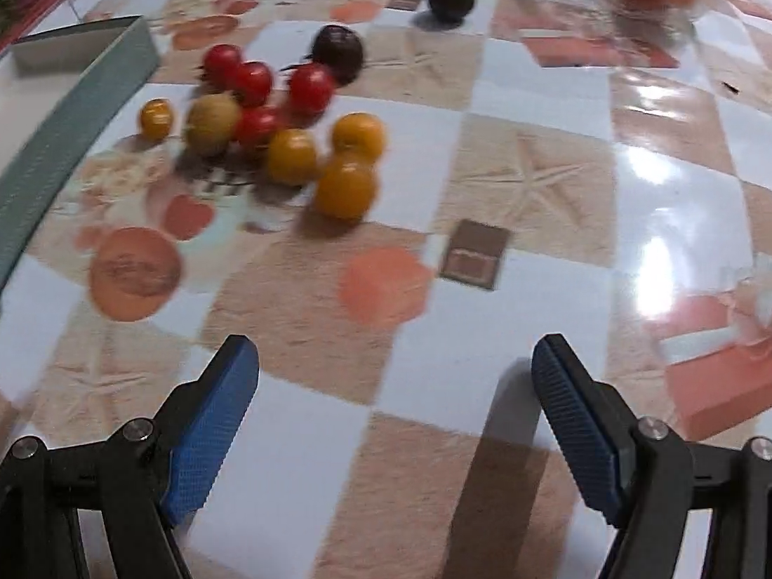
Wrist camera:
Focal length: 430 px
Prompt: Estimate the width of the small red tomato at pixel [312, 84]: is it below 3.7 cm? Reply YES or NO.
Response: YES

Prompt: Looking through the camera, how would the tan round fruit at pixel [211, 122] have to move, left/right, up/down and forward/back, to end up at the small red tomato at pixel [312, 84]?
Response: 4.0 cm to the right / 1.7 cm up / 1.0 cm forward

